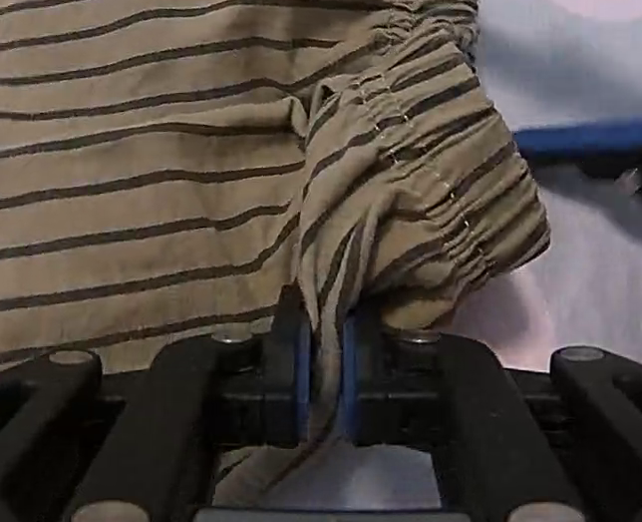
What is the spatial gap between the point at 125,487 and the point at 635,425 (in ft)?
0.18

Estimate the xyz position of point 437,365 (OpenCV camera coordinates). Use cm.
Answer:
(1.6, 1.5, 10.3)

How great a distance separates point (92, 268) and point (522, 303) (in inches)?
4.77

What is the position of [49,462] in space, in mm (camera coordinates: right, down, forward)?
(-30, 24, 78)

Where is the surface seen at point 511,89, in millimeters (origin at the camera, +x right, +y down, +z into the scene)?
(67, -59, 249)

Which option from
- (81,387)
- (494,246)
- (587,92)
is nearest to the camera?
(81,387)

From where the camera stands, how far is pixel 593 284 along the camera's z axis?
0.22 m

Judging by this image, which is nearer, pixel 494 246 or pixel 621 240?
pixel 494 246

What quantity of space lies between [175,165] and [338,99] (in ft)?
0.14

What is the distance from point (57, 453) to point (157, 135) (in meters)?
0.11

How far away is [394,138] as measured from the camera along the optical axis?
161 millimetres

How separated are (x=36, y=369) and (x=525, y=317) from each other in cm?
15.1

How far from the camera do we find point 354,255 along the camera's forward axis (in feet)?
0.47

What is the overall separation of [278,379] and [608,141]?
0.14 meters

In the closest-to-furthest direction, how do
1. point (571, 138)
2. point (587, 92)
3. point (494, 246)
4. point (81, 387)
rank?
point (81, 387) → point (494, 246) → point (571, 138) → point (587, 92)

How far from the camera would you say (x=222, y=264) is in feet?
0.57

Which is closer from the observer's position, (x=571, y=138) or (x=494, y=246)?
(x=494, y=246)

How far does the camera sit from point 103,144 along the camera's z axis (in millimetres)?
170

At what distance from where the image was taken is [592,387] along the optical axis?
88mm

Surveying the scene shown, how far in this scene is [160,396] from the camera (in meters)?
0.09

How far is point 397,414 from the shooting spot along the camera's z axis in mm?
103

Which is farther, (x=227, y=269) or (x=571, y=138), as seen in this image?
(x=571, y=138)

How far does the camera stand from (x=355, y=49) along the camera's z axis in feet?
0.63
